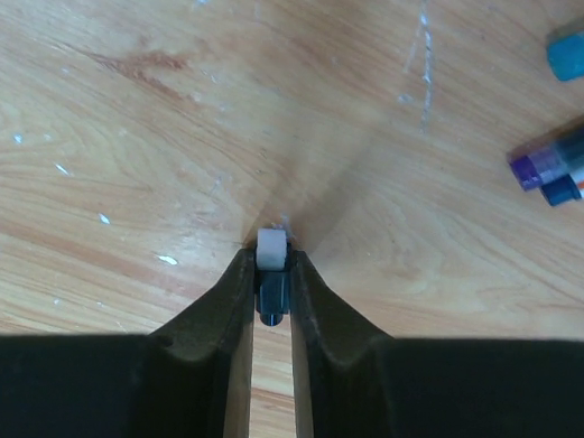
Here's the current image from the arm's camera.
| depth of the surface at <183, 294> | 16.5 cm |
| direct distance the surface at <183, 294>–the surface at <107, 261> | 3.1 cm |
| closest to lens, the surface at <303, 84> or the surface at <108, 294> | the surface at <303, 84> |
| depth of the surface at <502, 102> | 11.4 cm |
